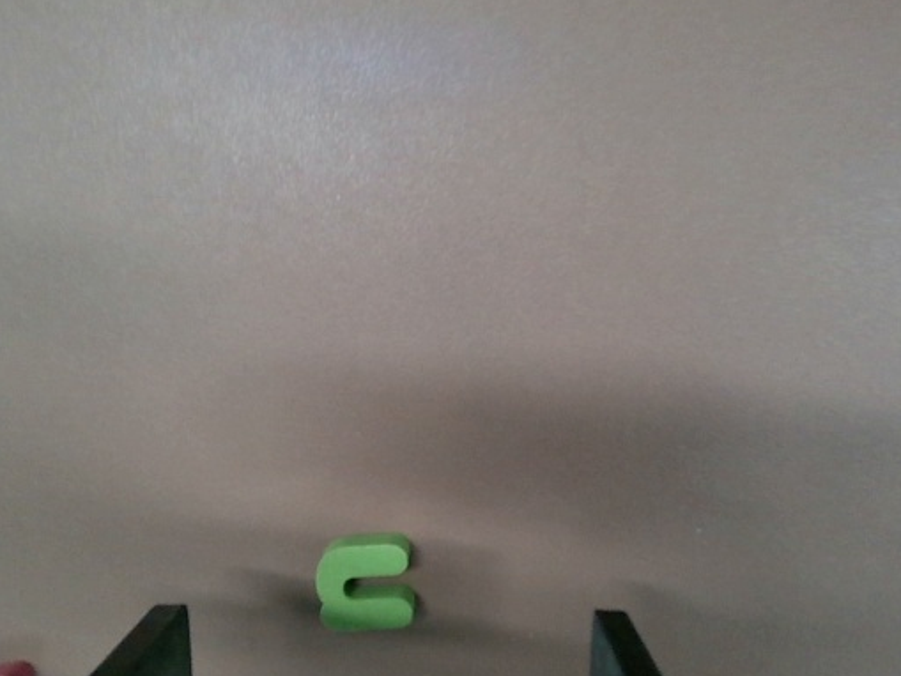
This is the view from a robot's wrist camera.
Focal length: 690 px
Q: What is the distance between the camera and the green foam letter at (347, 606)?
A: ~176 millimeters
